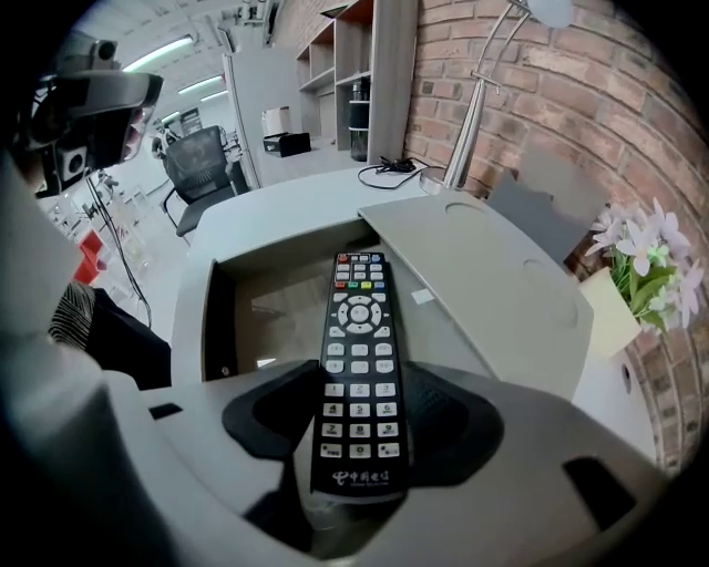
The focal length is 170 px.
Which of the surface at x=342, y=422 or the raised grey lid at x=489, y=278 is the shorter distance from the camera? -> surface at x=342, y=422
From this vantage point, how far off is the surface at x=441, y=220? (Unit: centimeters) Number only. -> 15.9
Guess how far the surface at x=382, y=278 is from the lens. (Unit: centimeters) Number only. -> 12.5
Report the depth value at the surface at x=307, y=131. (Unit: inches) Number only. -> 35.7
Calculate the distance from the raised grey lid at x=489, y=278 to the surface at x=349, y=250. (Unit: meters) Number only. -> 0.141
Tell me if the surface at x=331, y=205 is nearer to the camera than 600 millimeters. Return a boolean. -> true
